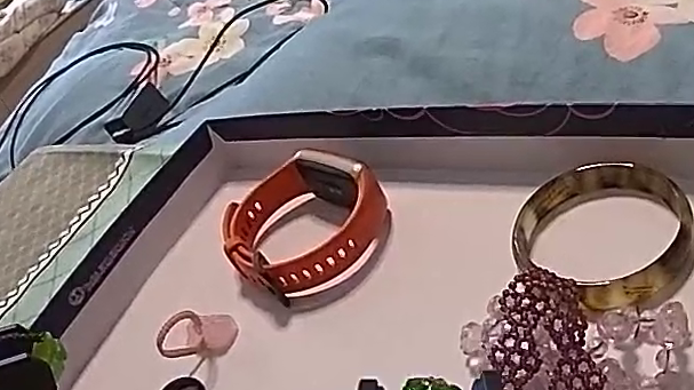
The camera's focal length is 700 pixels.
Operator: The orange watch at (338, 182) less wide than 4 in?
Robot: Yes.
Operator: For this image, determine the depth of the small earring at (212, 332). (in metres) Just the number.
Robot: 0.26
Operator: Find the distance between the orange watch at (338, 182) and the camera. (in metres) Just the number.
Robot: 0.28
